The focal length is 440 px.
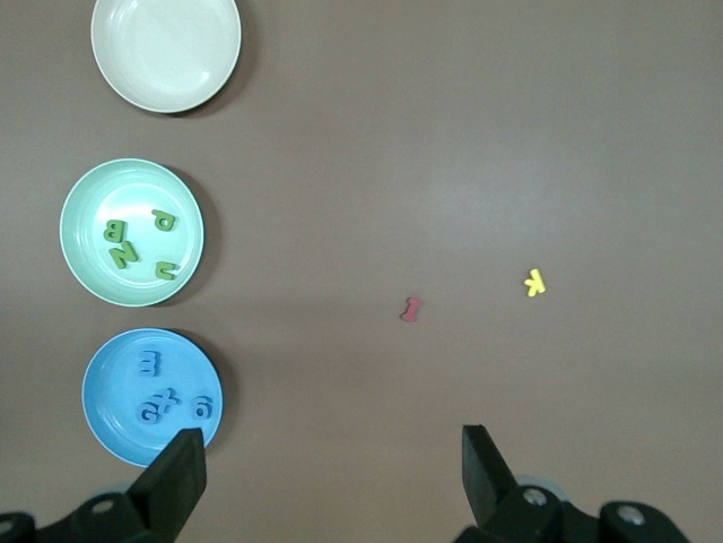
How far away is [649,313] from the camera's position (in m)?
0.582

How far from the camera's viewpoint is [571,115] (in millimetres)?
569

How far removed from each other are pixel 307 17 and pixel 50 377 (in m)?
0.622

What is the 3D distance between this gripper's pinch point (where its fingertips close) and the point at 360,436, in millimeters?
479

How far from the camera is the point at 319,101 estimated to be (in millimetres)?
583

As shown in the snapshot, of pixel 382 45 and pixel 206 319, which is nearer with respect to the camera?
pixel 382 45

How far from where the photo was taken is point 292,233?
597 millimetres

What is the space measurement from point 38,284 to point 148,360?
0.634 feet

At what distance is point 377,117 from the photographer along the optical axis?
1.905 ft

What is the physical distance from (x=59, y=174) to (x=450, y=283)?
22.17 inches

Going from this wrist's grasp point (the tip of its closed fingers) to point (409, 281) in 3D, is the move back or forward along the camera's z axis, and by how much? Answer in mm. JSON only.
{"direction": "forward", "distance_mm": 430}

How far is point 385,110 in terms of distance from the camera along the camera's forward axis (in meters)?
0.579

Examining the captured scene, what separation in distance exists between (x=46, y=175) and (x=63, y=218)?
0.264 ft

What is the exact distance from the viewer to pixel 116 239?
0.595 m

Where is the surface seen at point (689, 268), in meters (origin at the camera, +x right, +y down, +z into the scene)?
(0.433, -0.006, 0.575)

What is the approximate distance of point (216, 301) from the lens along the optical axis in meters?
0.608

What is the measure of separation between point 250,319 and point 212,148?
0.784 feet

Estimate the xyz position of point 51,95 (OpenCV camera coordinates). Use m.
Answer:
(-0.431, -0.245, 0.598)

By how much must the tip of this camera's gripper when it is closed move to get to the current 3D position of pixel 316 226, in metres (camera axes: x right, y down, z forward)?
(-0.053, -0.123, 0.431)

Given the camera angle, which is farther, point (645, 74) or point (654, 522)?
point (645, 74)

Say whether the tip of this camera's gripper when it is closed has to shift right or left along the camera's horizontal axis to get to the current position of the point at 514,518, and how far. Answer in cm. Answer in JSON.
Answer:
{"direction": "right", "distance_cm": 4.4}

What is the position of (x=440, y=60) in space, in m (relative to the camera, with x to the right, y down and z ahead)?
(0.100, -0.279, 0.572)

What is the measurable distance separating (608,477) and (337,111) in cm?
62.5

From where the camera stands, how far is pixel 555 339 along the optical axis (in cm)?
59.0
